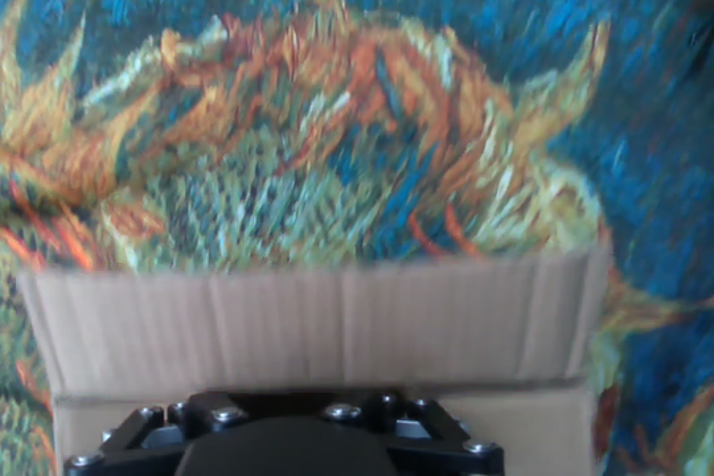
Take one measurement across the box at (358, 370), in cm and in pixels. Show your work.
Actual size ≈ 19.8 cm
Edges: (50, 383), (584, 361)
Size in pixels = √((584 − 50)² + (383 − 361)²) = 534 px
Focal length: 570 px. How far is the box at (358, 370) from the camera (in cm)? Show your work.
Distance = focal length × actual size / size in pixels = 570 × 19.8 / 534 = 21.1 cm
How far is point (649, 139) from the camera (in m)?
0.333
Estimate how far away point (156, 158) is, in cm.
34.8
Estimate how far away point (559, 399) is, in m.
0.205
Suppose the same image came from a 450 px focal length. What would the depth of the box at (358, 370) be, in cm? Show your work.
Distance = focal length × actual size / size in pixels = 450 × 19.8 / 534 = 16.7 cm
